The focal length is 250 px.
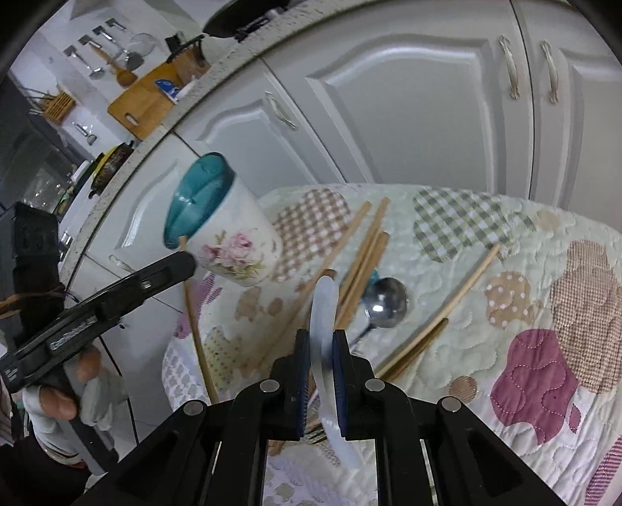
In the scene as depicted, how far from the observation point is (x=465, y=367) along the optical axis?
0.138 metres

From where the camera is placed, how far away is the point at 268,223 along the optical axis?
0.303 metres

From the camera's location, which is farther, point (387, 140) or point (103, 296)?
point (387, 140)

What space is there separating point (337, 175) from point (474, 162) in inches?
12.95

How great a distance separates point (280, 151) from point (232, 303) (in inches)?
17.05

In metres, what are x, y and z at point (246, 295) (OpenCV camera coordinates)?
(-0.082, 0.053, 0.305)

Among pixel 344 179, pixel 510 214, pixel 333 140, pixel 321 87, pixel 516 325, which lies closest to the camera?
pixel 516 325

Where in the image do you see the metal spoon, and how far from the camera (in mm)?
[383, 303], 185 mm

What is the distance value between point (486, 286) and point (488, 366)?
64 mm

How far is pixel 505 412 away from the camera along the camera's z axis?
101 millimetres

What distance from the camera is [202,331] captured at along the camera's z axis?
1.029ft

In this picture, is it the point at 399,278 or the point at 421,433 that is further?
the point at 399,278

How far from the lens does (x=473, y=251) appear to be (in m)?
0.182

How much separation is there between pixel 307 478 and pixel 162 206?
0.767m

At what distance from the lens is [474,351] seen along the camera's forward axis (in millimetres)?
141

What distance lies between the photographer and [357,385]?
76mm

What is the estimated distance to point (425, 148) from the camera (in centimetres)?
41.2

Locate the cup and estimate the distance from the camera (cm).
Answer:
(225, 231), 24.1 cm

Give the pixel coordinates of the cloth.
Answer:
(533, 271)

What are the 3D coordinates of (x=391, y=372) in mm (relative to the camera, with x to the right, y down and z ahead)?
(61, 90, 165)
